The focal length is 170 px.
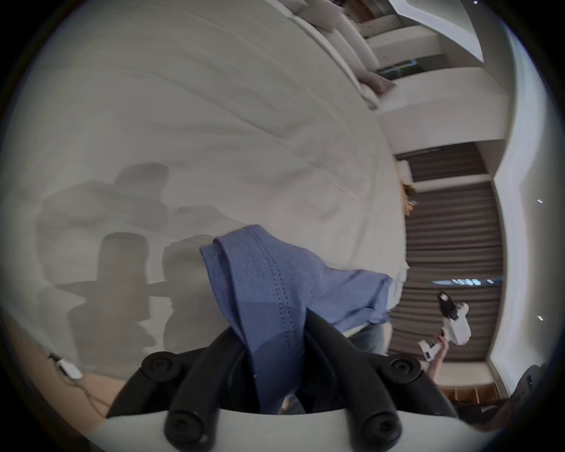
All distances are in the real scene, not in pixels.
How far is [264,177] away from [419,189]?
12.508 feet

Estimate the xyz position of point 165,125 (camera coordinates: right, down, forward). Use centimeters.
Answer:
(-10.4, -9.0, 10.6)

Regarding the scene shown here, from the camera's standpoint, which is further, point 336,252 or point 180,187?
point 336,252

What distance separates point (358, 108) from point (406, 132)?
1663 mm

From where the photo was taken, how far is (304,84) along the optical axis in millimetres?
263

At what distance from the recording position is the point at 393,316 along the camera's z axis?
2.442m

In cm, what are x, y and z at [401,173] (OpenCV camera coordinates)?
(151.5, -68.2, 171.1)

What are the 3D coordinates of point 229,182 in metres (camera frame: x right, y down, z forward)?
(-0.051, -0.043, 0.153)

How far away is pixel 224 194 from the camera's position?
14.9 centimetres

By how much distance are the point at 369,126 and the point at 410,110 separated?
139.4cm

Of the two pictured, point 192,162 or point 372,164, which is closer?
point 192,162

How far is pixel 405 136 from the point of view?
1555 millimetres

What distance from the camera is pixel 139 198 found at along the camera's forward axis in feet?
0.317

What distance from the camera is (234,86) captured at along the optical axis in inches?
6.02

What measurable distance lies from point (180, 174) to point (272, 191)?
0.102m

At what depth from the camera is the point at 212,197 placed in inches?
5.55

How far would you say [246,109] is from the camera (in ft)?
0.546

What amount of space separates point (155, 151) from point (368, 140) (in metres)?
0.679

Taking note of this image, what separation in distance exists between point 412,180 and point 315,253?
383.1cm

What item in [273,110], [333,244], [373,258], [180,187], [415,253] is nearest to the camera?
[180,187]

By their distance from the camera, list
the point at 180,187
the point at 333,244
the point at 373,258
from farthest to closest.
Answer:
the point at 373,258
the point at 333,244
the point at 180,187

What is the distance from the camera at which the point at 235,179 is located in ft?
0.517

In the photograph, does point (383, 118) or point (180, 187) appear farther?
point (383, 118)
